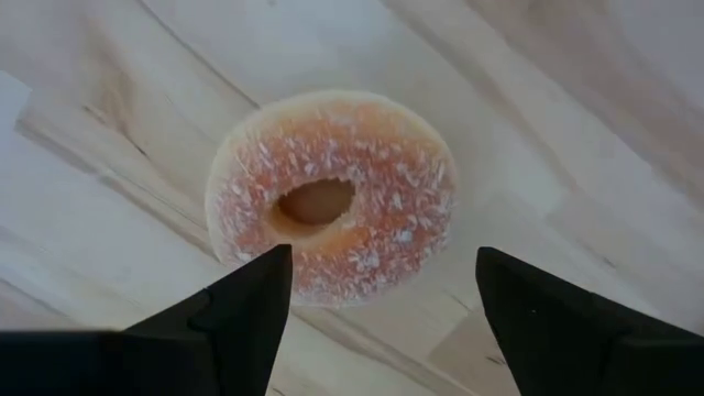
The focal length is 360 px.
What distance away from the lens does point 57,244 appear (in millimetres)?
171

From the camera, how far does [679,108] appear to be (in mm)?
135

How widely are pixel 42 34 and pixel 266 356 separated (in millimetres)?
160

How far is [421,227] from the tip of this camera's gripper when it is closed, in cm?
2.4

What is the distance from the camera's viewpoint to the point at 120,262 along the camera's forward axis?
172 millimetres

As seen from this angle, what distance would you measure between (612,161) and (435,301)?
0.09 m

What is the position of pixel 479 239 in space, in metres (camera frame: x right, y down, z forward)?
(0.055, 0.017, 0.156)

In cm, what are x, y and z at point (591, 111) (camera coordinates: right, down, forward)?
(9.3, -3.5, 13.8)

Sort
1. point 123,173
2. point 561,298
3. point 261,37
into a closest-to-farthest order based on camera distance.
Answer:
1. point 561,298
2. point 261,37
3. point 123,173

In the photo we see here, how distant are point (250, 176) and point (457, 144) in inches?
3.23

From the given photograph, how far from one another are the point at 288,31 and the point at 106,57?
3.02 inches

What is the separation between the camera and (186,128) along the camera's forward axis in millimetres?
151

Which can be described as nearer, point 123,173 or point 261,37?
point 261,37

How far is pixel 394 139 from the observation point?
0.384ft

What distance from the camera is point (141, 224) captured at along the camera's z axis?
0.17 m

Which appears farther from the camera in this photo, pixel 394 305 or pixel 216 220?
pixel 394 305

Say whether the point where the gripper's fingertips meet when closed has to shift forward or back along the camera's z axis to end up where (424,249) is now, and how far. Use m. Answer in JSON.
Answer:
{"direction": "forward", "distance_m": 0.020}

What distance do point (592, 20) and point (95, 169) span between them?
0.21 meters

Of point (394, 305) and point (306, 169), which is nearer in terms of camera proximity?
point (306, 169)

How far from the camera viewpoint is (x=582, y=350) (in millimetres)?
64

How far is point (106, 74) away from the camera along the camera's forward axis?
0.481 ft

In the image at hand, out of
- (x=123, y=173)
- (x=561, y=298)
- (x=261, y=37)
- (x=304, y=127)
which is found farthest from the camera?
(x=123, y=173)

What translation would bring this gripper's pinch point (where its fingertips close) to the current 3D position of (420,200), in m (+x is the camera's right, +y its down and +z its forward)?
(0.013, -0.018, 0.014)

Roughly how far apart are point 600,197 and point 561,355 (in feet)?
0.34

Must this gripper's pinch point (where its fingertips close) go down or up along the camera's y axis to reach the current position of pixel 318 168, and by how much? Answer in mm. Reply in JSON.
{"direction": "up", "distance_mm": 29}

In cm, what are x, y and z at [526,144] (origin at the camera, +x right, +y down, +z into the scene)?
(7.0, -2.2, 14.3)

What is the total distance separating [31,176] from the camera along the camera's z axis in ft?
0.53
